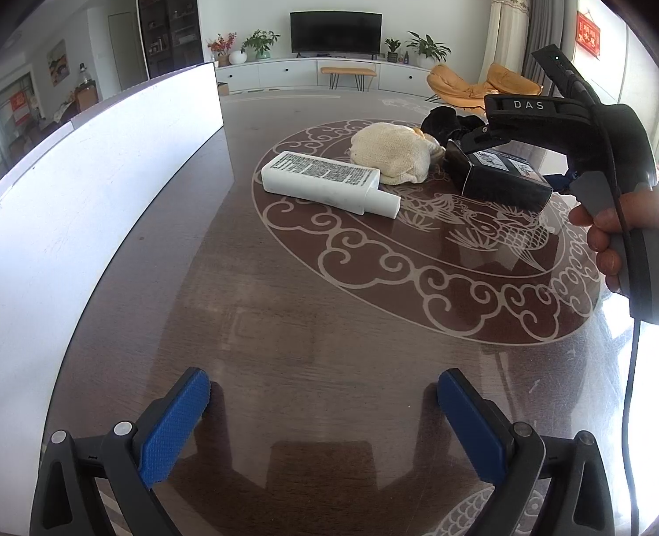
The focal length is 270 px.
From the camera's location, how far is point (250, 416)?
3.88 inches

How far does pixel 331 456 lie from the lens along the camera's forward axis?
0.089 metres

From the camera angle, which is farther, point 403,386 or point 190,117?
point 190,117

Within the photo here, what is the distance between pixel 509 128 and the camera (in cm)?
15.2

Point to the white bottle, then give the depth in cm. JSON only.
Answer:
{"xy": [325, 181], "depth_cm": 18.3}

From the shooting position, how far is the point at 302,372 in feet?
0.371

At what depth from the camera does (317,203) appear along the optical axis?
0.633 ft

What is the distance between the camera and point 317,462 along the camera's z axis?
3.43 inches

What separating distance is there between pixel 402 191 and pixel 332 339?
0.141m

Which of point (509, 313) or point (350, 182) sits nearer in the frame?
point (509, 313)

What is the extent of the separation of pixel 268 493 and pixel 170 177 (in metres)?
0.269

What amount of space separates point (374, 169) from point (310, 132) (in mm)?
140

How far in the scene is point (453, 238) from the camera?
6.85 inches

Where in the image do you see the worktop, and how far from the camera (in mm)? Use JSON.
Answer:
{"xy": [329, 340], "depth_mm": 124}

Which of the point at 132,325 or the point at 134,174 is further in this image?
the point at 134,174

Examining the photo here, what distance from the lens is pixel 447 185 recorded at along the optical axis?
0.727ft

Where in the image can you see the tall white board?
[87, 199]

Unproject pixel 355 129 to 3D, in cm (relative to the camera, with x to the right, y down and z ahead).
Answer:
(3.2, -17.1, 30.2)

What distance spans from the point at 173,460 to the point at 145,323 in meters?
0.091

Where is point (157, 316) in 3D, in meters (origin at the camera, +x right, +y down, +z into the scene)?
(-0.096, 0.025, 0.128)
